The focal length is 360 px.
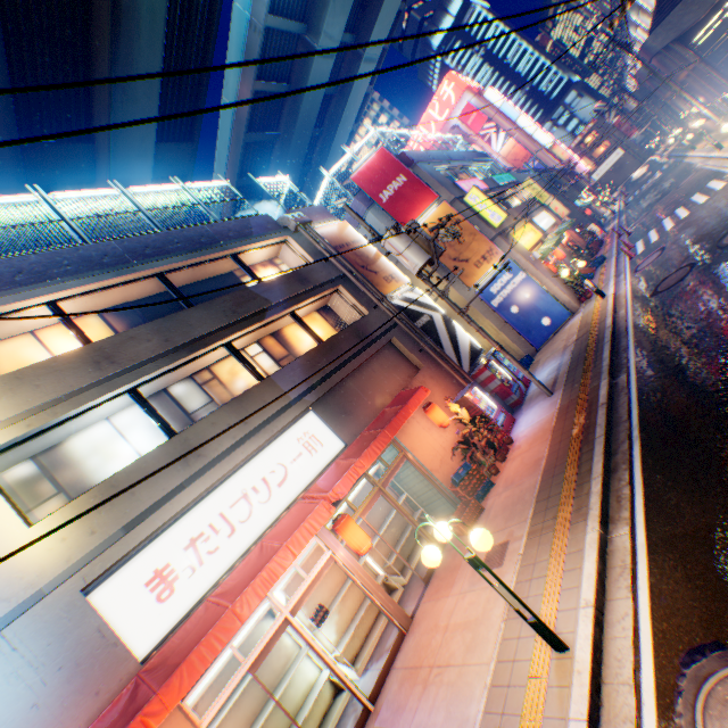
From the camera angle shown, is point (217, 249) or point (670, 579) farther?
point (217, 249)

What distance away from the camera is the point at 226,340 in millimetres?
10492

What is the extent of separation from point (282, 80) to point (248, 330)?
24034 millimetres

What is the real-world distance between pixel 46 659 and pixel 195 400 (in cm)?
567

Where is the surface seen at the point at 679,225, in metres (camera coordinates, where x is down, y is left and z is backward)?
(-6.38, -14.58, -16.81)

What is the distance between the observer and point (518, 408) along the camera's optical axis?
556 inches

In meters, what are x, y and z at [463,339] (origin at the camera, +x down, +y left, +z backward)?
(-1.10, -4.46, -16.33)

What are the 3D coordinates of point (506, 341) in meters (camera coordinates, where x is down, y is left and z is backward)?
(-1.16, -7.46, -19.02)

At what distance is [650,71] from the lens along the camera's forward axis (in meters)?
22.1

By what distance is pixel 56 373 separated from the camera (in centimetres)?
773

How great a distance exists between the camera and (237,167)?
93.9 feet

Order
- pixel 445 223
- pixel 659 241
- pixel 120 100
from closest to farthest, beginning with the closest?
pixel 445 223
pixel 659 241
pixel 120 100

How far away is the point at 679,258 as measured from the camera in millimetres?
13469

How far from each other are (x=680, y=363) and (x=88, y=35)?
2701 centimetres

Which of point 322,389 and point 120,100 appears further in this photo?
point 120,100

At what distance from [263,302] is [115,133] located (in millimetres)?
16443

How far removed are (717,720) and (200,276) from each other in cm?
1420

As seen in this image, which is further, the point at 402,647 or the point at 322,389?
the point at 322,389

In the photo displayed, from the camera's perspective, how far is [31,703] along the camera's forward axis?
5.10m

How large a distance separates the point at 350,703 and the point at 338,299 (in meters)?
12.2

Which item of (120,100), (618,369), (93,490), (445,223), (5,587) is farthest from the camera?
(120,100)

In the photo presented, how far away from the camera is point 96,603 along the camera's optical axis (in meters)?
6.15

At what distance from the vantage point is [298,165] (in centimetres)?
3127
